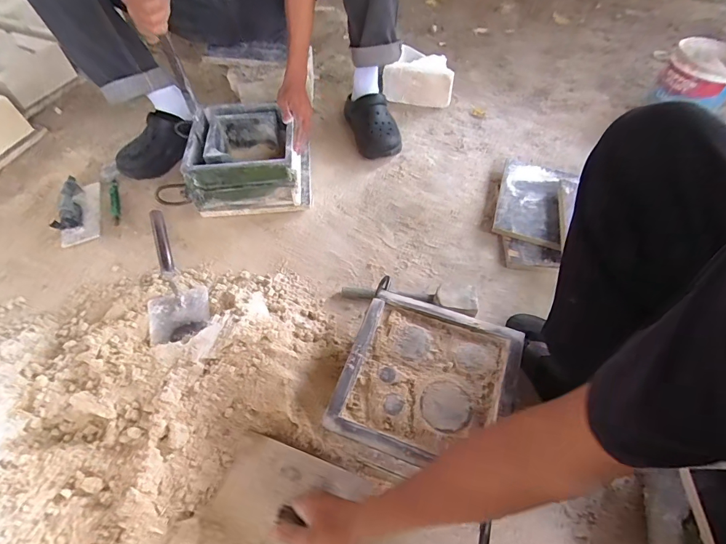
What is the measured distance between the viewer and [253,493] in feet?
1.888

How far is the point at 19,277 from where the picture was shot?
2.706 ft

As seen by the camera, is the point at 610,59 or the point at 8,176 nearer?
the point at 8,176

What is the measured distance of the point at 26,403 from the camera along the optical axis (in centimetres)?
60.8

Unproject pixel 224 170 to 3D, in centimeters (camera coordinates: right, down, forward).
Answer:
(-27.9, -20.4, 78.4)

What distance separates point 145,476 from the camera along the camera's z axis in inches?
21.12

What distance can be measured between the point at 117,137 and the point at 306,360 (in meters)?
0.881

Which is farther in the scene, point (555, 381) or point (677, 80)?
point (677, 80)

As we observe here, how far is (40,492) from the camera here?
0.532 metres

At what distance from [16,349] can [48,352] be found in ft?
0.146

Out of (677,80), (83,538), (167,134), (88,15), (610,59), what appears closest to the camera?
(83,538)

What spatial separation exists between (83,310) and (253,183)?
422mm

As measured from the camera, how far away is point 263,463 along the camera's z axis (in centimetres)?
59.7

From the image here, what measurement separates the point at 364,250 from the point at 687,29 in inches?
74.48

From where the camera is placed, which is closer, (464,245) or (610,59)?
(464,245)

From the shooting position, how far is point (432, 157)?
1.006m

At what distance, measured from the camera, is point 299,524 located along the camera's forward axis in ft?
1.636

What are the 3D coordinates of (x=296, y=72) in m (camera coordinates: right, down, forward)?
(-0.145, -0.431, 0.842)

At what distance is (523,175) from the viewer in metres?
0.950

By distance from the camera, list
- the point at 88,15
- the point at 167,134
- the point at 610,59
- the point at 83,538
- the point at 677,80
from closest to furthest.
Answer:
the point at 83,538 → the point at 88,15 → the point at 167,134 → the point at 677,80 → the point at 610,59

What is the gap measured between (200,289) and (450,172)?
25.62 inches

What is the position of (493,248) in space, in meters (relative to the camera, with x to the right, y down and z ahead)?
(0.286, -0.052, 0.856)

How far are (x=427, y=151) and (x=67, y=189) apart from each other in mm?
857
